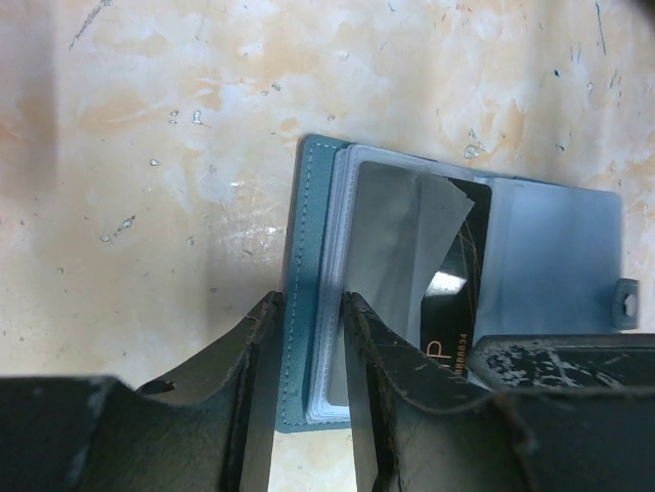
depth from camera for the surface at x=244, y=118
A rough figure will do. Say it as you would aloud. fourteen centimetres
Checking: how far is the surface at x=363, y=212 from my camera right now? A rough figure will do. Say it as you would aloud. sixteen centimetres
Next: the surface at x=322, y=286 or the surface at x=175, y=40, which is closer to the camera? the surface at x=175, y=40
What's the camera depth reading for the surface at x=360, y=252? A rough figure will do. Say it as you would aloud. sixteen centimetres
